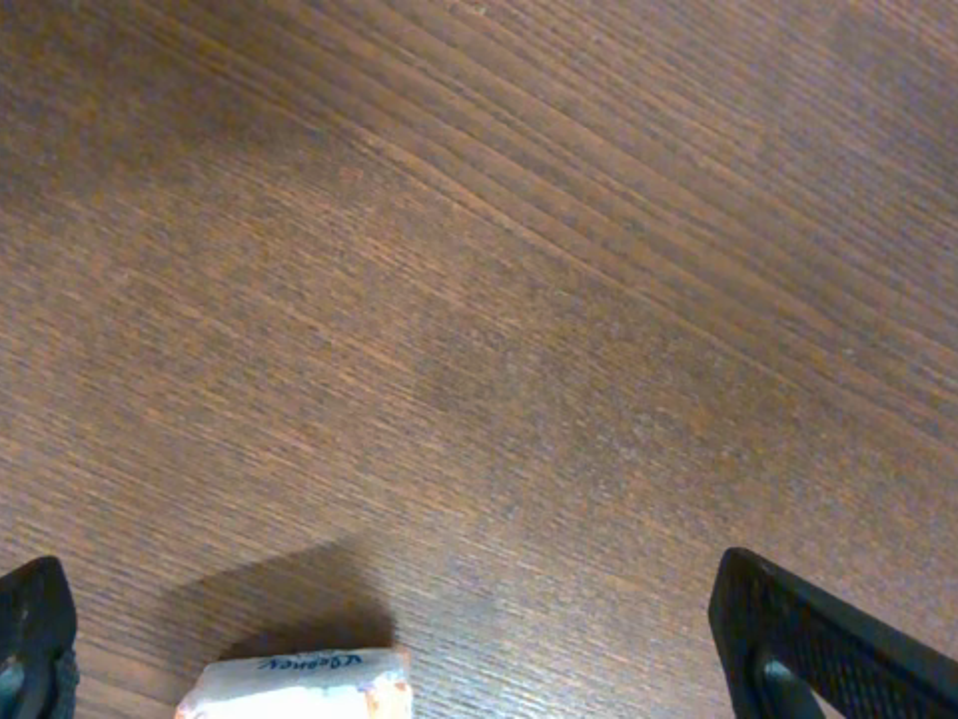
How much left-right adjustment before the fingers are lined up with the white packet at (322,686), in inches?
left: 0.6 in
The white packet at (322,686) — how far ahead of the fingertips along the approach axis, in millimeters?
about 30 mm
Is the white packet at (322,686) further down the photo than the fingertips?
yes
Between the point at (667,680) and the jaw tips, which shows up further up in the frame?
the jaw tips
